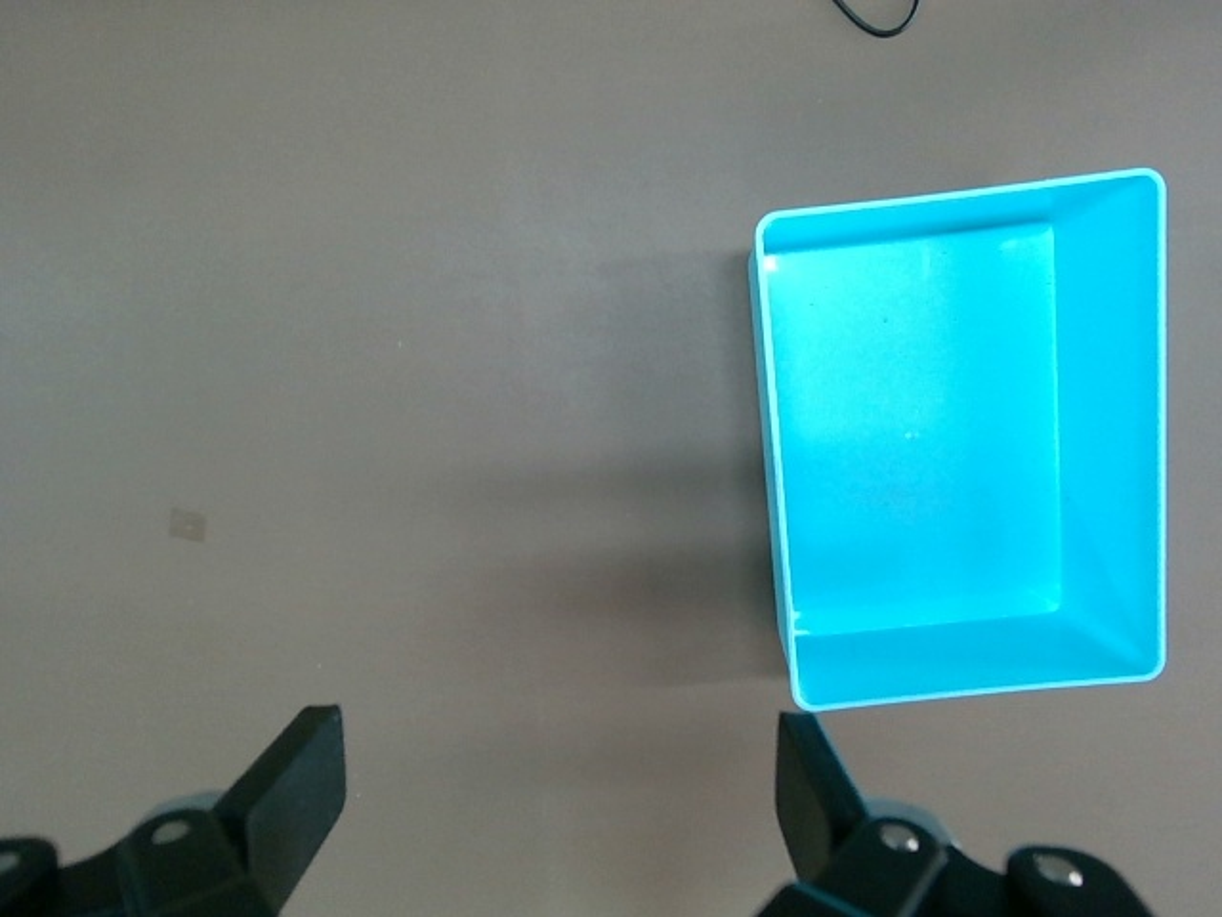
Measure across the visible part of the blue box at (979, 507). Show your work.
Physical size ~ 31.6 cm
Endpoints: (954, 194), (994, 691)
Size in the image = sqrt((994 - 954)**2 + (691 - 194)**2) = 499 px
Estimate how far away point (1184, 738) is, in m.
0.578
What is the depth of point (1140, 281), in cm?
45.2
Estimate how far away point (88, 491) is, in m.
0.582
